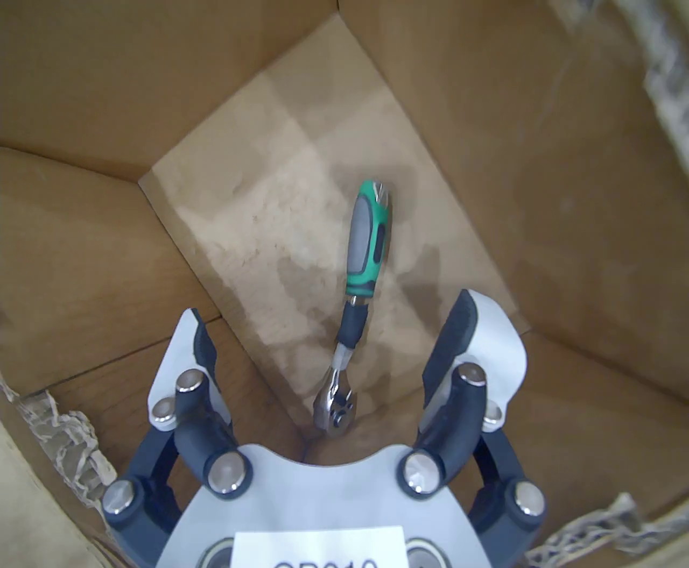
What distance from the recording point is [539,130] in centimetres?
9.0

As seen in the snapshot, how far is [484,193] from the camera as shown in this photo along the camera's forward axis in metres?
0.15

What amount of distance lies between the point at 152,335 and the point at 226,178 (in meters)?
0.13

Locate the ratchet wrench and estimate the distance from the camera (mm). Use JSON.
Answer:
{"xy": [361, 253], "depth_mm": 186}

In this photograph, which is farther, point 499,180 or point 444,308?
point 444,308

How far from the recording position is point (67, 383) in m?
0.11

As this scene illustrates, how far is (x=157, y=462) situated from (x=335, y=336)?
0.16m

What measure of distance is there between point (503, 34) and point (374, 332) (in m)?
0.20

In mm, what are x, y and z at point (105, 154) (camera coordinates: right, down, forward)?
(-170, -92, 177)

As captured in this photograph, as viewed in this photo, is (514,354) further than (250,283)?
No

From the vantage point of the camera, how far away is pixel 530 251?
141 millimetres

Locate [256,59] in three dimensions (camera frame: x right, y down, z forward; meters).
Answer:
(-0.060, -0.162, 0.180)

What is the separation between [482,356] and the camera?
0.08 meters

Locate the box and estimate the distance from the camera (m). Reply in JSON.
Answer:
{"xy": [80, 80], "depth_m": 0.125}

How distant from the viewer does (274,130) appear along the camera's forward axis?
0.670 feet

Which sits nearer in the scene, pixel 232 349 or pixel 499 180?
pixel 499 180

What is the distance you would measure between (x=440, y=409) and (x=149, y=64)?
0.745ft

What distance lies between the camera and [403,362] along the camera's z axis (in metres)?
0.23

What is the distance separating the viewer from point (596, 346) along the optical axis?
12.6 centimetres
